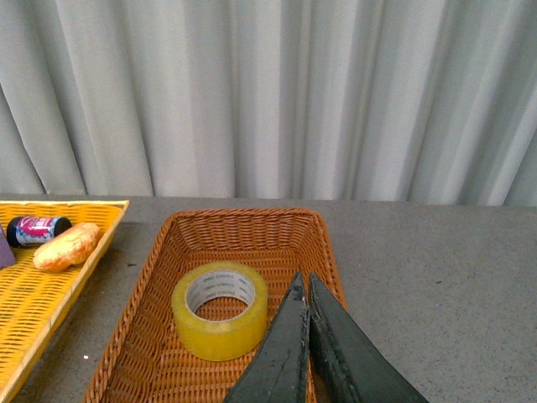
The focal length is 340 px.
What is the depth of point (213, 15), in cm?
52.7
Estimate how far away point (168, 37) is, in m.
0.538
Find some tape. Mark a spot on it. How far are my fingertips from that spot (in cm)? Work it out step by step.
Where the fingertips would meet: pixel (295, 280), depth ~ 10.0 cm
Tape: pixel (213, 340), depth ~ 34.1 cm
Ahead = object depth - fingertip depth = 34.1 - 10.0 = 24.1 cm
Right of the fingertips ~ -6.5 cm
Down from the fingertips ~ 11.5 cm
Distance = sqrt(ahead**2 + right**2 + down**2) = sqrt(24.1**2 + (-6.5)**2 + 11.5**2) = 27.5 cm
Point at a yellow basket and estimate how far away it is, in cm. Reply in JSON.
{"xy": [38, 298], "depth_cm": 44.3}
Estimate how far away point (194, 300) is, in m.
0.405
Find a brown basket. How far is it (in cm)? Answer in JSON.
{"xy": [146, 365], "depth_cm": 34.5}
